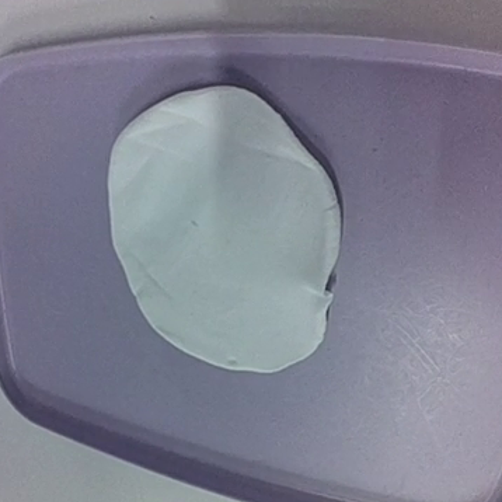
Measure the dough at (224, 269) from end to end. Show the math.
Real size: about 12.4 cm
Edge pixels: (224, 87), (224, 368)
Size in the image = 368 - 87 = 281 px
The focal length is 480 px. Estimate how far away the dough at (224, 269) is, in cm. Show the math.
Depth = focal length * real size / size in the image = 480 * 12.4 / 281 = 21.2 cm
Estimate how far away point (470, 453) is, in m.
0.195
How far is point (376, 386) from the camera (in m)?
0.203
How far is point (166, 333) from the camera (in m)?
0.231
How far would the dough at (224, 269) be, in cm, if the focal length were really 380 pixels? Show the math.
Depth = focal length * real size / size in the image = 380 * 12.4 / 281 = 16.8 cm
